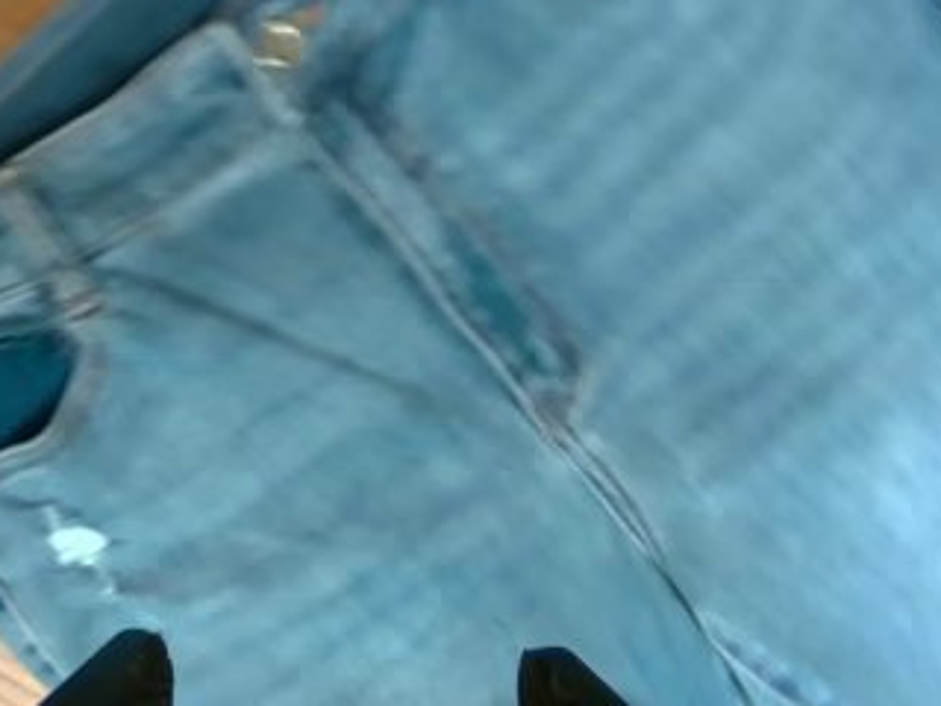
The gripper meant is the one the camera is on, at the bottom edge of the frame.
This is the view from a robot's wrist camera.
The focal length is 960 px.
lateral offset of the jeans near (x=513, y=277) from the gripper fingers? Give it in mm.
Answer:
right: 59 millimeters
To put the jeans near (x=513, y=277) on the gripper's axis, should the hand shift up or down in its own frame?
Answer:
down
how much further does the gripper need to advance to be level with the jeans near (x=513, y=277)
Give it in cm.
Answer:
24.8 centimeters
